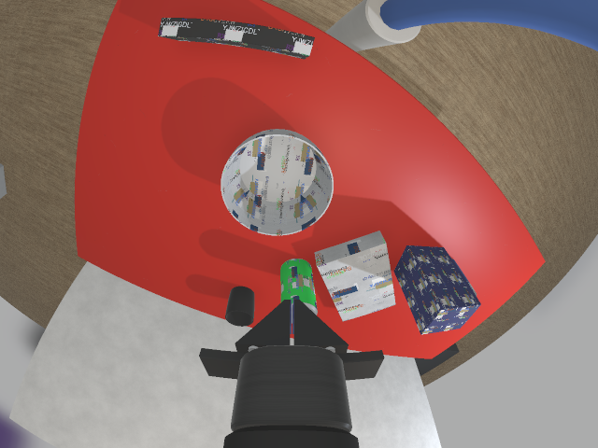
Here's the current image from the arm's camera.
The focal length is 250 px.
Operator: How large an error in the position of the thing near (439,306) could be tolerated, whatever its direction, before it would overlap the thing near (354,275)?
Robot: 1.5 cm
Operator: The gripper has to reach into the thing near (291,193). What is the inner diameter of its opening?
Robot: 14.8 cm
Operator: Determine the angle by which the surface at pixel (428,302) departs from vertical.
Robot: 0°
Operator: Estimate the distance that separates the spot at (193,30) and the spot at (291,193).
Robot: 29.1 cm
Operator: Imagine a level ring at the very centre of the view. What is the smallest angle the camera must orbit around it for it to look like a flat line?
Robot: 55°
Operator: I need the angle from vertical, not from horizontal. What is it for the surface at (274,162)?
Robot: 90°
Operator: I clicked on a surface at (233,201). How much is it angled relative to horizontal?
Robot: 86°
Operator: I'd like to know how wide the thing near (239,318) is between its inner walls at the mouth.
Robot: 5.9 cm
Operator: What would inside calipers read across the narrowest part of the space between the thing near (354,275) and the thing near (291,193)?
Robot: 12.0 cm
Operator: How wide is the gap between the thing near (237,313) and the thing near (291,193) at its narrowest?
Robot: 21.8 cm
